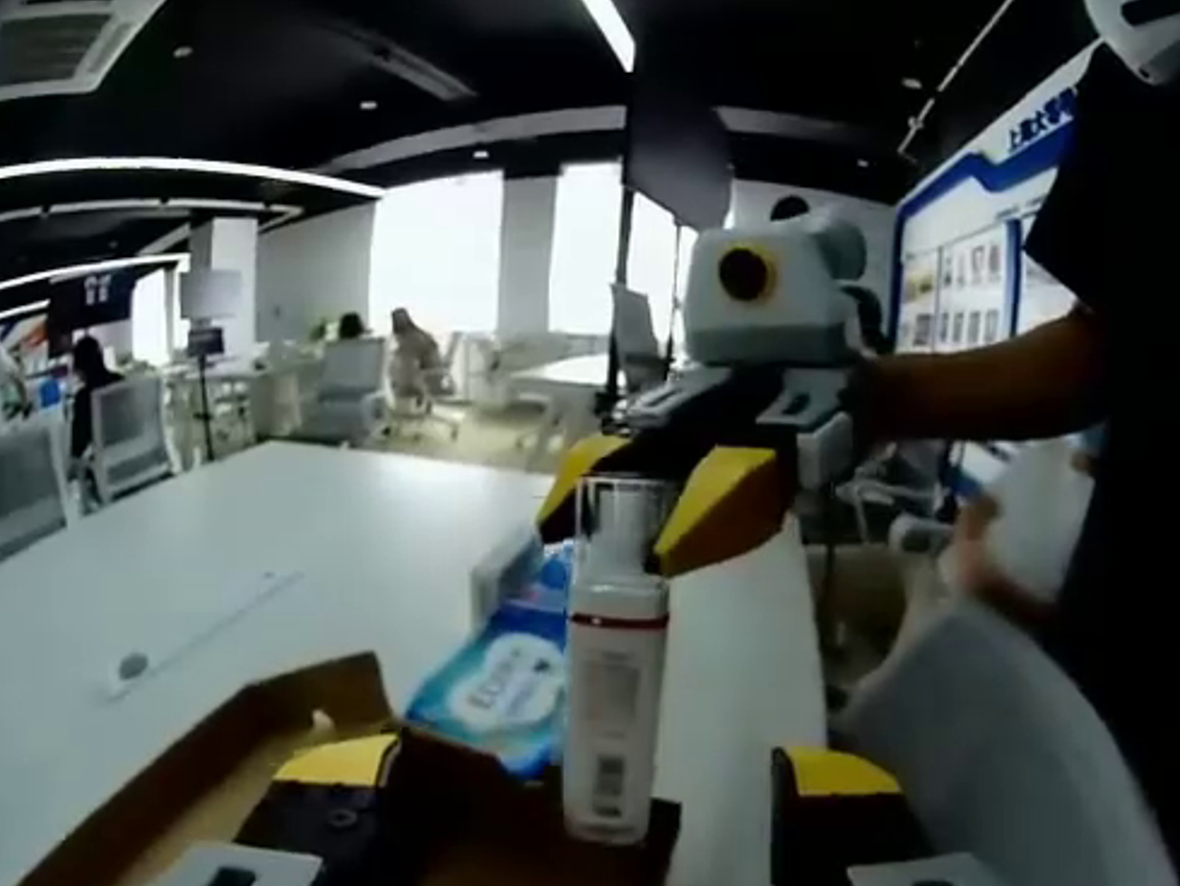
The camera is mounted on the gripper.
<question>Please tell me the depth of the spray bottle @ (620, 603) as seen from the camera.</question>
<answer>I'd estimate 133 mm.</answer>
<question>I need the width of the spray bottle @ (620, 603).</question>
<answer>Around 26 mm, I'd say.</answer>
